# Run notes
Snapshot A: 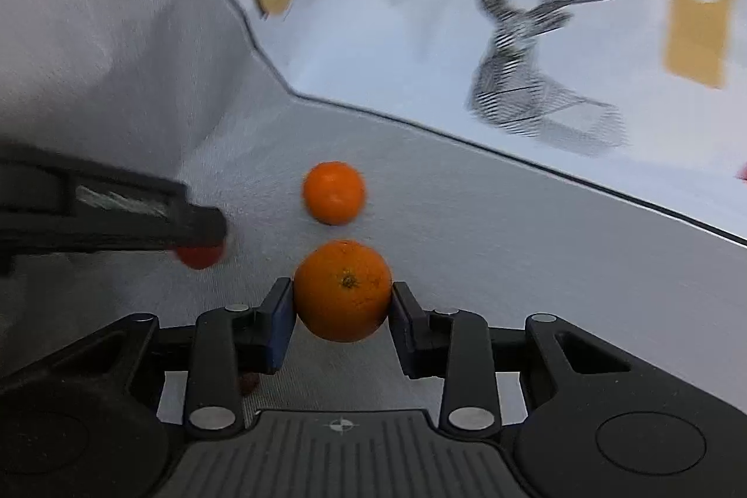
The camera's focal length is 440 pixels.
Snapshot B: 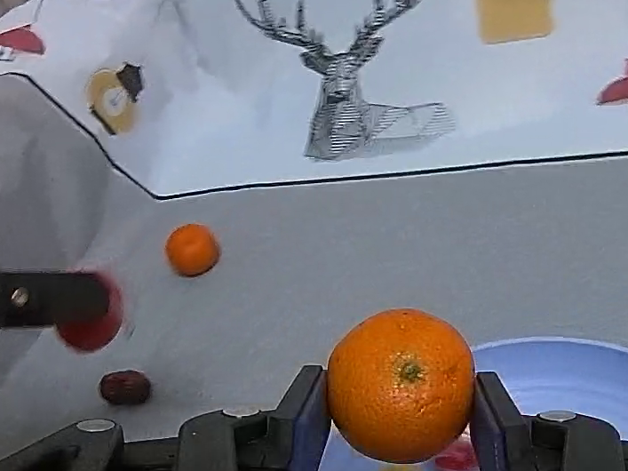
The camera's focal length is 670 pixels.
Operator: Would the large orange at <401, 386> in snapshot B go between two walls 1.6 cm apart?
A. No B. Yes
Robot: A. No
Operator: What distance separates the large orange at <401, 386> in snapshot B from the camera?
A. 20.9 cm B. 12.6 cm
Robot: B. 12.6 cm
